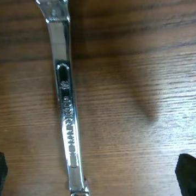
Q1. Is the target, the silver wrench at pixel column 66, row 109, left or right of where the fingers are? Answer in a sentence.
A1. To bring the tool in line with the silver wrench at pixel column 66, row 109, nudge it left.

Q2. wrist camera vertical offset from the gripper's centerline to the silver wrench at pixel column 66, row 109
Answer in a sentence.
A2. In gripper coordinates, the vertical delta from the gripper's pointing axis to the silver wrench at pixel column 66, row 109 is 2 cm up.

